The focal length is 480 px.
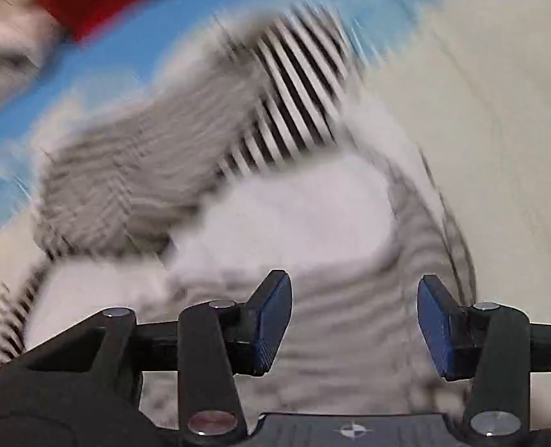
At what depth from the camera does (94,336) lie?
0.09 meters

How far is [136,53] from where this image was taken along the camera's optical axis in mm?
786

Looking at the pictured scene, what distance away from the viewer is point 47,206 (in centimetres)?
58.3

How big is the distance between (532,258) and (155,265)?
310 millimetres

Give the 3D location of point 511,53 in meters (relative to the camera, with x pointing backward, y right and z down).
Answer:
(-0.382, 0.213, -0.155)

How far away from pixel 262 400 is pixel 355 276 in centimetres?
10.3

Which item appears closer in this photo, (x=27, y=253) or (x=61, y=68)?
(x=27, y=253)

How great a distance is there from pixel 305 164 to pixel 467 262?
175 mm

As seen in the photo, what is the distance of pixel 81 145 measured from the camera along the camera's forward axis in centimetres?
59.0

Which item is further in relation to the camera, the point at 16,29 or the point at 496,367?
the point at 16,29

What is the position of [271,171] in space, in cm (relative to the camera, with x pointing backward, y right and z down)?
(-42.7, -0.4, -4.6)

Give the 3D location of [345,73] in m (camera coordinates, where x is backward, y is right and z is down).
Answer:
(-0.467, 0.069, -0.152)

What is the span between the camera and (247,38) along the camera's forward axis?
55.1 centimetres

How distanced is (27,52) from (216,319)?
1072mm

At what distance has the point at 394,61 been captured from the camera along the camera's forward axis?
45.0 centimetres

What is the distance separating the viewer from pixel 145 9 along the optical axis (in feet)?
3.04

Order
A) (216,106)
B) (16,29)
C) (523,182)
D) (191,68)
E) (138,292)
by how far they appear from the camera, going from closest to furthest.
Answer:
1. (523,182)
2. (138,292)
3. (216,106)
4. (191,68)
5. (16,29)

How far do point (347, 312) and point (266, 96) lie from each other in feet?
0.84

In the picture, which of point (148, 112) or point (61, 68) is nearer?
point (148, 112)

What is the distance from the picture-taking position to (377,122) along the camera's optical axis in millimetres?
409

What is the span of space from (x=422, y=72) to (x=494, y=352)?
0.40 m

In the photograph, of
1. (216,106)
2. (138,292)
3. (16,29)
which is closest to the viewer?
(138,292)

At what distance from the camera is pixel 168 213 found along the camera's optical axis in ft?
1.48
